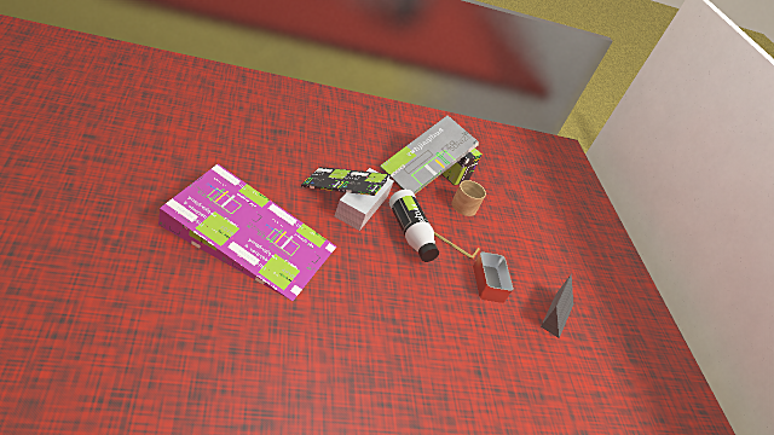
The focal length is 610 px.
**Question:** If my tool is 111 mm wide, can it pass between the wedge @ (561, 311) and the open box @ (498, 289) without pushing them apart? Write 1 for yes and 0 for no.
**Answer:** 0

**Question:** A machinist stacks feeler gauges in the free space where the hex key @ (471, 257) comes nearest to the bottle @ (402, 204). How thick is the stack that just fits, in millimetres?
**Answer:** 19 mm

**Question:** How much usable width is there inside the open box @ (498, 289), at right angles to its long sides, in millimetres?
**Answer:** 40 mm

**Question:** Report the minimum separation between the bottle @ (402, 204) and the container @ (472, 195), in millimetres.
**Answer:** 88 mm

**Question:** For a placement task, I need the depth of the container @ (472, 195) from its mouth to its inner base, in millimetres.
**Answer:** 38 mm

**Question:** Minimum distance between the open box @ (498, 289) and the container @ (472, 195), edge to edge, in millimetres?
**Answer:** 116 mm

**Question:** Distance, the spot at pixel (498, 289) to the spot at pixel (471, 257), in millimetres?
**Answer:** 90 mm

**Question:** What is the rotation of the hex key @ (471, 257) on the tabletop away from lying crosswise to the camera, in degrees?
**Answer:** 31°

